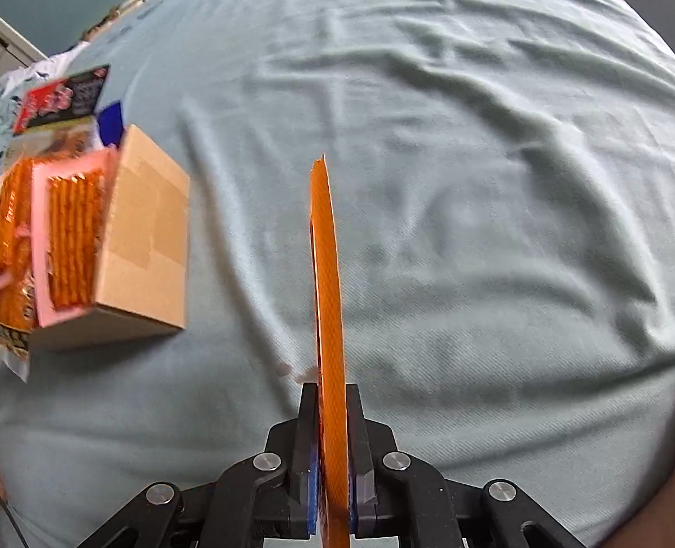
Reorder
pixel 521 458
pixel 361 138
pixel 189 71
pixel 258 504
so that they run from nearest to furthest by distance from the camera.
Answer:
pixel 258 504 → pixel 521 458 → pixel 361 138 → pixel 189 71

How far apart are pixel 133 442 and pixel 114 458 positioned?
3.1cm

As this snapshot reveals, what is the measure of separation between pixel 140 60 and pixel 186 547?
2.222ft

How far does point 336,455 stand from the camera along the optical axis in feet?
0.257

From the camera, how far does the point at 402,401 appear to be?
0.201 meters

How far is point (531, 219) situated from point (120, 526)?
25.5cm

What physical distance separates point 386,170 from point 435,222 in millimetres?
54

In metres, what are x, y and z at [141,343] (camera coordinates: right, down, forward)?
(-0.156, 0.053, 0.246)

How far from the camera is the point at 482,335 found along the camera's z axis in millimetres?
199

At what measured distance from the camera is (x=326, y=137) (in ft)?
0.886

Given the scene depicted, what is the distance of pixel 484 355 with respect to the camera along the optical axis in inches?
7.70

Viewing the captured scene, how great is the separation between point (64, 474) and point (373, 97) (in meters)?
0.472

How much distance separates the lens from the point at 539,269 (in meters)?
0.200

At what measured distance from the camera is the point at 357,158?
0.256 meters

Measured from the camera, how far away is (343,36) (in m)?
0.304

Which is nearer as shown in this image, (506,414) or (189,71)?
(506,414)

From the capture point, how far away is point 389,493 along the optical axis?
6.8cm

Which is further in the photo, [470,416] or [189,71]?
[189,71]

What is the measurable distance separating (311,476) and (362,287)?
6.43 inches

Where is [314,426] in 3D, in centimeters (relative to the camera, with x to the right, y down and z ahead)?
(-0.6, 4.1, 8.9)

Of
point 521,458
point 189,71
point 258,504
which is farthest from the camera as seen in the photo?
point 189,71

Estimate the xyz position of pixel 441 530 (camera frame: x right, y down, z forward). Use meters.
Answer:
(0.020, 0.048, 0.051)

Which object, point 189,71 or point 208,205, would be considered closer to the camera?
point 208,205
